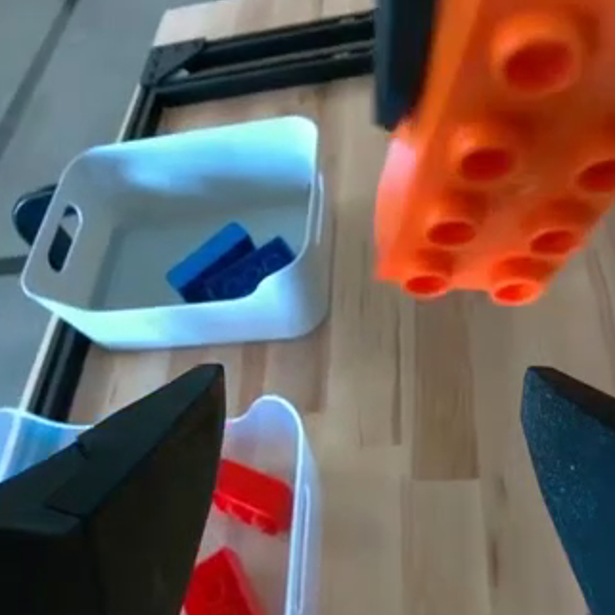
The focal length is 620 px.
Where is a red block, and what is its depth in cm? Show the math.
Location: (253, 495)
Edges: (242, 522), (264, 475)
Apparent span = √((264 - 242)² + (522 - 475)²) = 52 px
Actual span ≈ 2.8 cm
Distance from the camera = focal length × actual span / apparent span = 620 × 2.8 / 52 = 33.4 cm
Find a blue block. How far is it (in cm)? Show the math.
Location: (228, 246)
Edges: (180, 292), (246, 233)
Apparent span = √((246 - 180)² + (292 - 233)²) = 89 px
Actual span ≈ 6.1 cm
Distance from the camera = focal length × actual span / apparent span = 620 × 6.1 / 89 = 42.5 cm
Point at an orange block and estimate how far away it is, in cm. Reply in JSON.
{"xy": [594, 27], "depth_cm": 7.0}
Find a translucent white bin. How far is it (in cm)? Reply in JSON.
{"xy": [10, 439], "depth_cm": 34.4}
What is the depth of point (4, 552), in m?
0.04
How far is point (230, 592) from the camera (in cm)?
31.1
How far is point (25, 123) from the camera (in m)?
2.19
